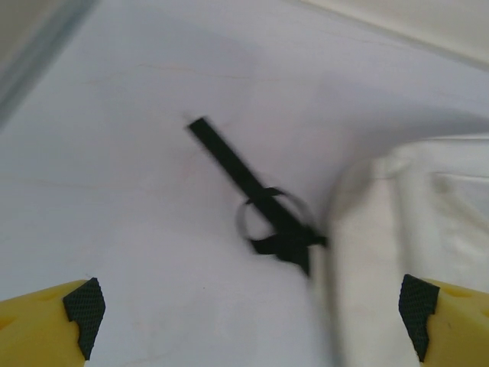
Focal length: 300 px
Prompt: What's the spacing between the jaw tips and the black strap @ x=243, y=174, in centimeters?
Response: I estimate 21.8cm.

